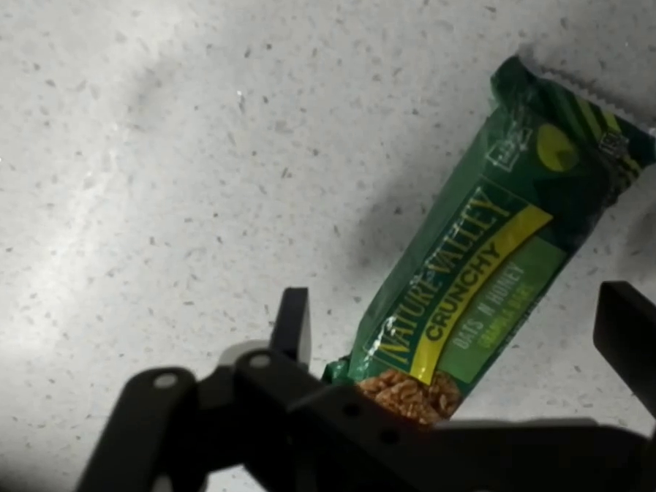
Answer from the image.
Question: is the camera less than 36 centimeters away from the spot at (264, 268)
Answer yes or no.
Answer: yes

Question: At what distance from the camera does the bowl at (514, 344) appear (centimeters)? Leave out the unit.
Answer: not in this picture

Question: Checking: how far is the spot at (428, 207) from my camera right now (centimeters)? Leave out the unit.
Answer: 16.8

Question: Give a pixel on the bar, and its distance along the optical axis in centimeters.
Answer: (465, 280), 14.9 centimeters

